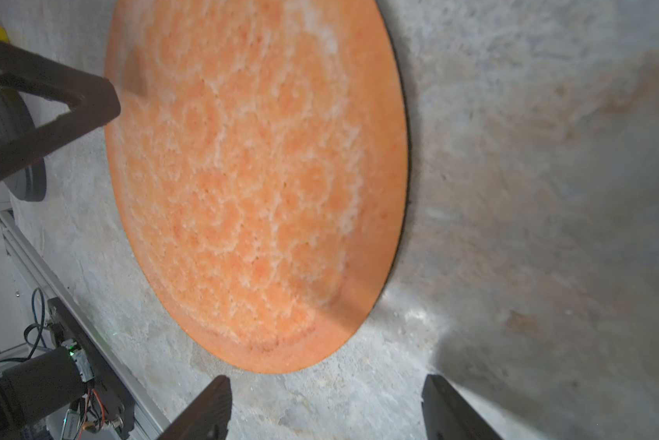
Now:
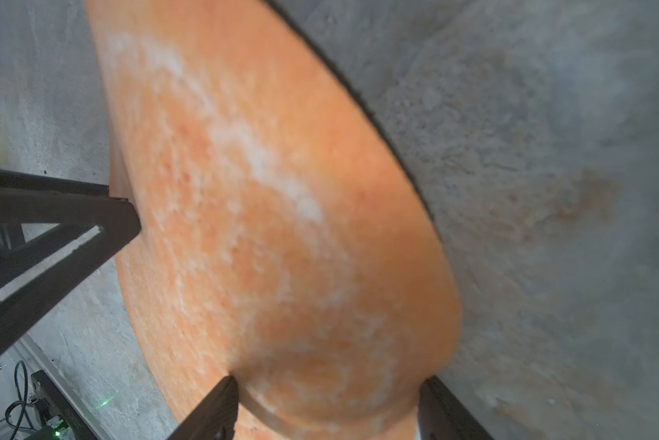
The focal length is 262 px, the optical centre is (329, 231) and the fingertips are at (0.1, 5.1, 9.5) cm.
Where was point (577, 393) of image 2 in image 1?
[596, 302]
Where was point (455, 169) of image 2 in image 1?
[501, 62]
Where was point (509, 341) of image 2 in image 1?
[532, 250]
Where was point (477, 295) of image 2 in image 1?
[506, 201]
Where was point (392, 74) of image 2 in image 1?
out of view
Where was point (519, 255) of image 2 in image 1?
[557, 156]
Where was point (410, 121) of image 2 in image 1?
[459, 9]
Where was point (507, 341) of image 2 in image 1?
[530, 251]
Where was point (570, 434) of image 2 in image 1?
[582, 344]
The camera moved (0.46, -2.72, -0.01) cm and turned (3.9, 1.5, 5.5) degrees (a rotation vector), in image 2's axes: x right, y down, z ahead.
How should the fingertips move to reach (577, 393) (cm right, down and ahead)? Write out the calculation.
Match in image 1: (596, 302)
Lens distortion: small
Without the rotation = (596, 302) rotated by (-3.9, -1.5, -5.5) degrees = (593, 294)
Shift in y = 294 - 393 = -99 px
Pixels from centre = 294 - 231 = 63 px
Depth = (focal length × move down - pixels from centre × move ahead) / shift = (262 × (-2.72) - 63 × (-0.01)) / (-99) = (-712.64 - (-0.63)) / (-99) = -712.01 / (-99) = 7.2 cm
Right of the camera ≈ 6.8 cm
Down from the camera ≈ 4.2 cm
Offset = (right, down, depth) - fingertips = (6.8, 4.2, 7.2) - (0.1, 5.1, 9.5) = (6.7, -0.9, -2.3) cm
Would the fingertips close on that exact spot? no
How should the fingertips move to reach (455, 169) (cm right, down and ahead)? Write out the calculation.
Match in image 1: (501, 62)
Lens distortion: small
Without the rotation = (501, 62) rotated by (-3.9, -1.5, -5.5) degrees = (469, 74)
Shift in y = 74 - 169 = -95 px
Pixels from centre = 74 - 231 = -157 px
Depth = (focal length × move down - pixels from centre × move ahead) / shift = (262 × (-2.72) - (-157) × (-0.01)) / (-95) = (-712.64 - 1.57) / (-95) = -714.21 / (-95) = 7.5 cm
Right of the camera = (x - centre x) × depth / focal length = (455 - 329) × 7.5 / 262 = 3.6 cm
Down from the camera = (y - centre y) × depth / focal length = (169 - 231) × 7.5 / 262 = -1.8 cm
Offset = (right, down, depth) - fingertips = (3.6, -1.8, 7.5) - (0.1, 5.1, 9.5) = (3.5, -6.9, -2.0) cm
Would the fingertips close on that exact spot? no
